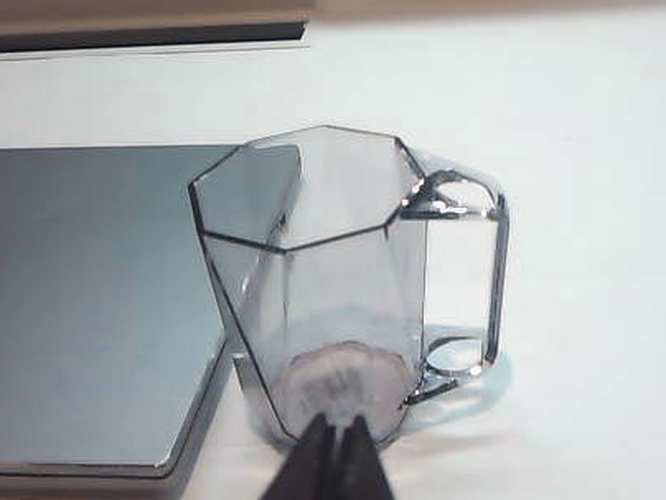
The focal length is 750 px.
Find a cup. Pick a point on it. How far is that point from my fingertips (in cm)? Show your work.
Where the fingertips would meet: at (341, 446), depth ≈ 9.6 cm
Cup: at (312, 218), depth ≈ 30.8 cm
Ahead = object depth − fingertip depth = 30.8 − 9.6 = 21.2 cm
Right of the fingertips ≈ -3.2 cm
Down from the fingertips ≈ -1.1 cm
Distance = √(ahead² + right² + down²) = √(21.2² + (-3.2)² + (-1.1)²) = 21.5 cm
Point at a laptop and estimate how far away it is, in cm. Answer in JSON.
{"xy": [56, 362], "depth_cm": 30.6}
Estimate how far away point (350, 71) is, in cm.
60.5
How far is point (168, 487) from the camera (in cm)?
26.7
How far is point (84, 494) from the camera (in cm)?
27.2
